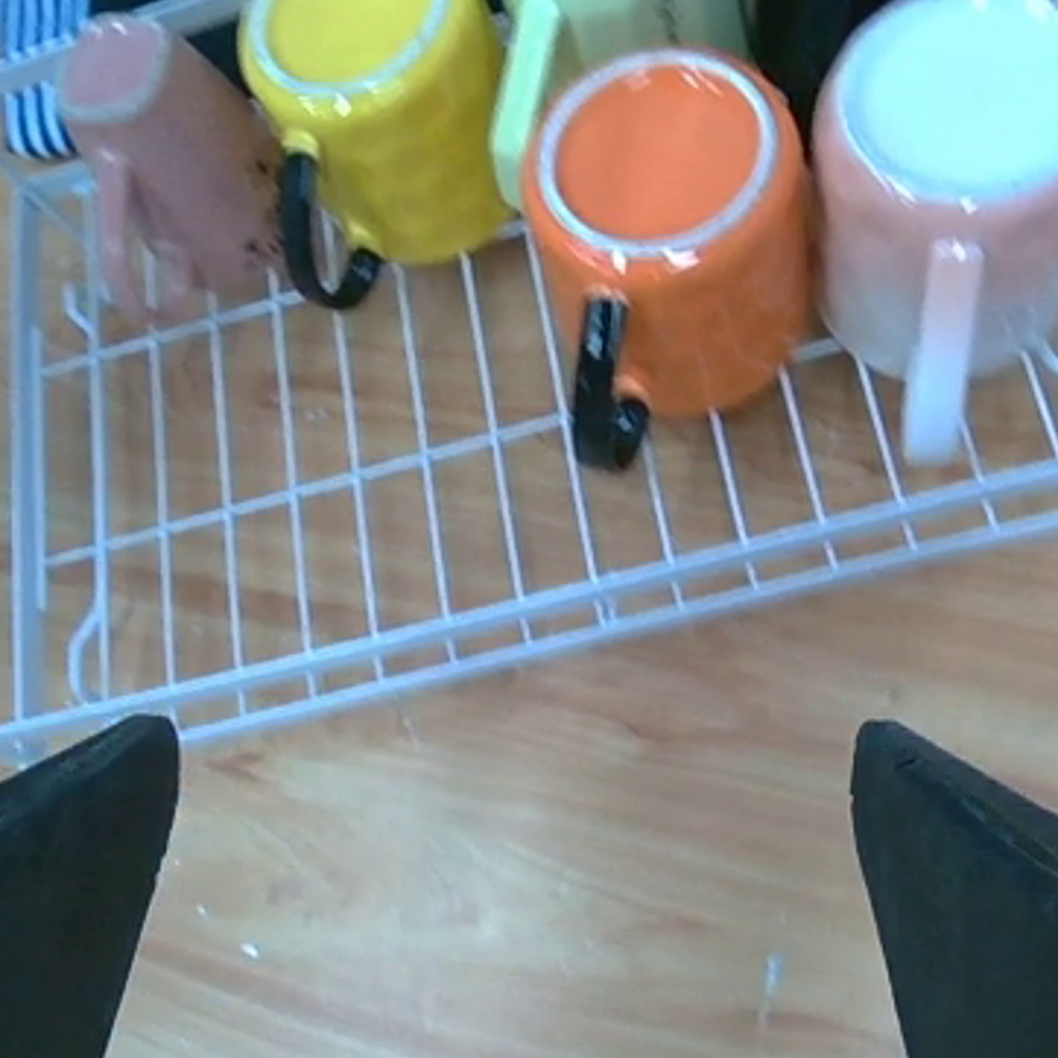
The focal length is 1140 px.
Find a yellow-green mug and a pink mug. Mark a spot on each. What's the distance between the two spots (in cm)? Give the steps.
Yellow-green mug: at (369, 51), depth ≈ 36.5 cm
Pink mug: at (179, 147), depth ≈ 39.6 cm
Difference in the image plane ≈ 7.4 cm
Depth difference = 39.6 - 36.5 = 3.1 cm
Total distance = sqrt(difference in the image plane^2 + depth difference^2) = sqrt(7.4^2 + 3.1^2) = 8.0 cm
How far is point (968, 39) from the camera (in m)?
0.31
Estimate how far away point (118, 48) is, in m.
0.38
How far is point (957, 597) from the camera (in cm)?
40.5
